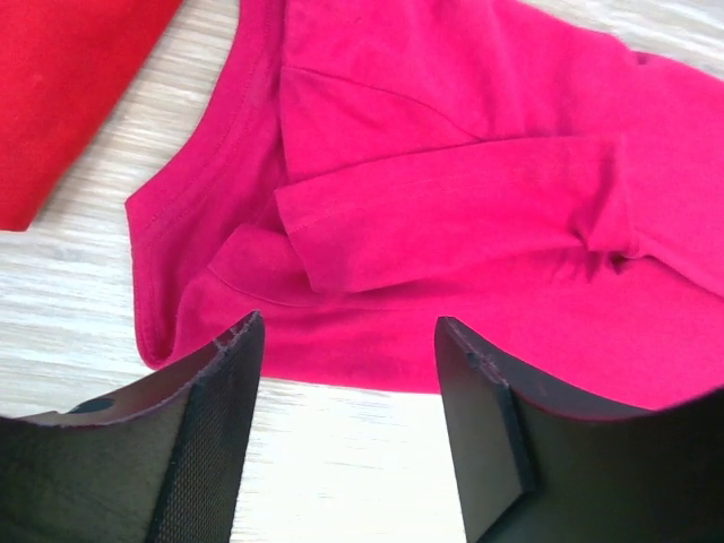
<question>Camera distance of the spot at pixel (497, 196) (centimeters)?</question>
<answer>About 22.5 cm</answer>
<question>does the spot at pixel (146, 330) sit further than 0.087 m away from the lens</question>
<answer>Yes</answer>
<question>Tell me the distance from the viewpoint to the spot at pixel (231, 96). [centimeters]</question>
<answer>About 21.1 cm</answer>
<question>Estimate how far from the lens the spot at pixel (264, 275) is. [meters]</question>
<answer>About 0.205 m</answer>
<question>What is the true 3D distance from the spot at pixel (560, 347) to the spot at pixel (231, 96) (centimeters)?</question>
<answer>About 22.0 cm</answer>
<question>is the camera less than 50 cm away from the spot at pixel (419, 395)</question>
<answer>Yes</answer>
